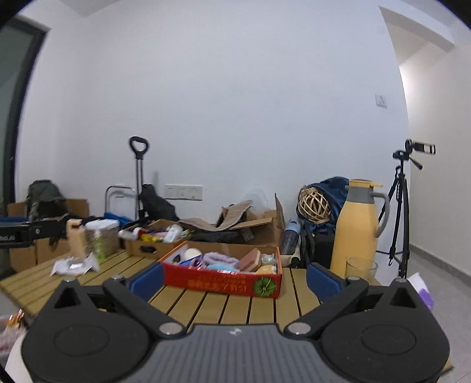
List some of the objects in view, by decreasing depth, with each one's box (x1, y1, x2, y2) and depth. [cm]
- black backpack: [139, 184, 179, 221], 112.9 cm
- woven rattan ball: [298, 186, 330, 224], 108.6 cm
- brown cardboard box: [229, 194, 285, 247], 90.5 cm
- black tripod: [379, 139, 436, 278], 88.4 cm
- plastic container: [279, 220, 301, 255], 86.5 cm
- brown cardboard box: [125, 219, 183, 259], 75.9 cm
- plastic container: [85, 219, 119, 263], 70.0 cm
- green transparent bottle: [92, 230, 105, 264], 68.3 cm
- purple cloth: [203, 252, 239, 269], 62.1 cm
- white tissue packet: [50, 252, 99, 276], 58.5 cm
- yellow thermos jug: [330, 179, 389, 278], 53.2 cm
- red cardboard box: [160, 241, 282, 298], 53.2 cm
- clear drinking glass: [345, 257, 378, 283], 44.3 cm

